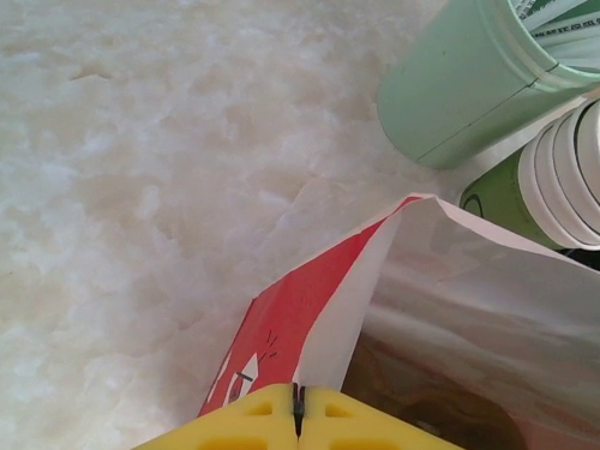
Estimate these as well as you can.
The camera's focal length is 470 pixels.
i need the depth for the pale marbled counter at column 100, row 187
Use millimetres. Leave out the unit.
329
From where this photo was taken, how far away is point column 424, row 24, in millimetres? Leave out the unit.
433
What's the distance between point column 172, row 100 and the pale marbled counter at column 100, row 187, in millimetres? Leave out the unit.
85
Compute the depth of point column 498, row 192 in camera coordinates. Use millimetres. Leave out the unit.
328
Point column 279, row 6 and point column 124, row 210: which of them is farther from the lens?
point column 279, row 6
